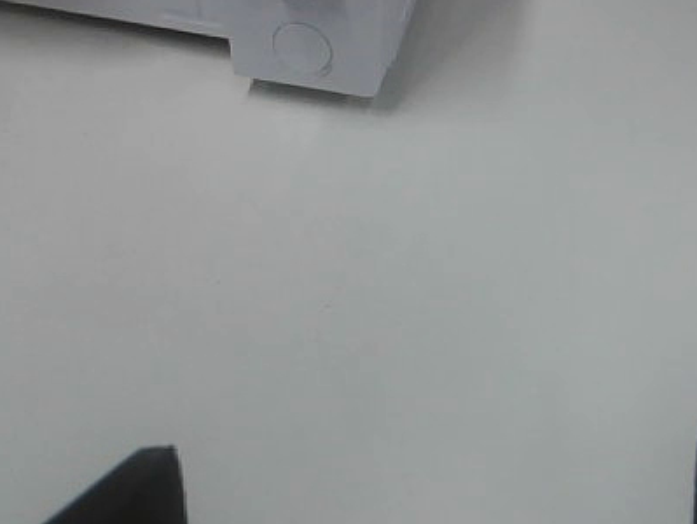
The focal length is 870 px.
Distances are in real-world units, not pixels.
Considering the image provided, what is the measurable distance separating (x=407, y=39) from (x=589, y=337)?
0.267m

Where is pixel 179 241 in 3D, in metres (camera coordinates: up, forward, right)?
(0.011, 0.480, -0.090)

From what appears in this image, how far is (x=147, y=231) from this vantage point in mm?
485

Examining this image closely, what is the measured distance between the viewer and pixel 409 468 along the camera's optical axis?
387 millimetres

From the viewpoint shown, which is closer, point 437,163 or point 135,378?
point 135,378

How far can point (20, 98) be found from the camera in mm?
557

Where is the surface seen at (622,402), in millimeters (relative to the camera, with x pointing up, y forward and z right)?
(-67, 408, 131)

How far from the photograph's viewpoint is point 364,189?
505 mm

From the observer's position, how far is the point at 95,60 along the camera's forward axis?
0.582 metres

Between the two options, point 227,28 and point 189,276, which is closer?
point 189,276

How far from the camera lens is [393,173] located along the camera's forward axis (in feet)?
1.684

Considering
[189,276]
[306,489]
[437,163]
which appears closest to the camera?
[306,489]

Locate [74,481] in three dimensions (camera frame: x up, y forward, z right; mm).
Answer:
(-94, 389, -116)

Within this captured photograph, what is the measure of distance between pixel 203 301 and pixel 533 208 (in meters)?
0.191

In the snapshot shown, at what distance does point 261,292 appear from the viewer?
0.456 m

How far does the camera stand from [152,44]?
59.3 cm

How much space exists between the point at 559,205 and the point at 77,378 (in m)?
0.272

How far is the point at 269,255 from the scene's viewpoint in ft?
1.551

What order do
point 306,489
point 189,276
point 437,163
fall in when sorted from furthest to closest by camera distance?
point 437,163 > point 189,276 > point 306,489

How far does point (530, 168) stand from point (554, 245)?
6.2 centimetres

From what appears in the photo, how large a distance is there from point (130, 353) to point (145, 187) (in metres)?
0.114

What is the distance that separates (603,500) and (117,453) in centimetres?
21.5

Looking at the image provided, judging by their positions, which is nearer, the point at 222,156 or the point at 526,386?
the point at 526,386
